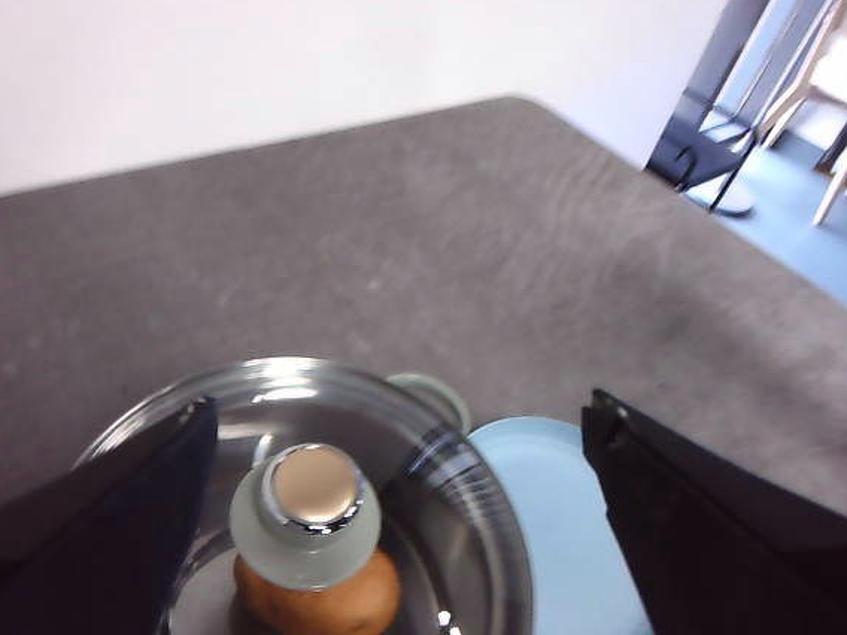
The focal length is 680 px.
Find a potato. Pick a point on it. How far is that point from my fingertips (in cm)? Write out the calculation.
Where the fingertips would meet: pixel (401, 414), depth ≈ 13.3 cm
Potato: pixel (358, 605), depth ≈ 34.1 cm
Forward = object depth - fingertip depth = 34.1 - 13.3 = 20.8 cm
Right of the fingertips ≈ -2.1 cm
Down from the fingertips ≈ 13.8 cm
Distance = sqrt(forward^2 + right^2 + down^2) = sqrt(20.8^2 + (-2.1)^2 + 13.8^2) = 25.0 cm
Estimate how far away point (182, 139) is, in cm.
80.5
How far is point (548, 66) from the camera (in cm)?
122.4
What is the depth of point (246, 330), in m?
0.63
